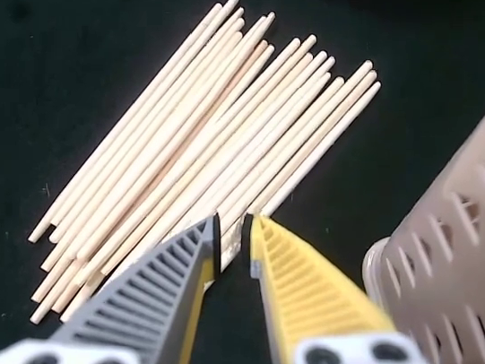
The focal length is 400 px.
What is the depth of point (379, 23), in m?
0.28
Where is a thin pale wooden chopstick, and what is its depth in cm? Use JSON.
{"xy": [44, 222], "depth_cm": 20.9}
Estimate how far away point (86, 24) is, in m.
0.29
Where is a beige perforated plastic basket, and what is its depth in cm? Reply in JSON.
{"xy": [452, 275], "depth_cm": 12.4}
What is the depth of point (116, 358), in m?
0.07
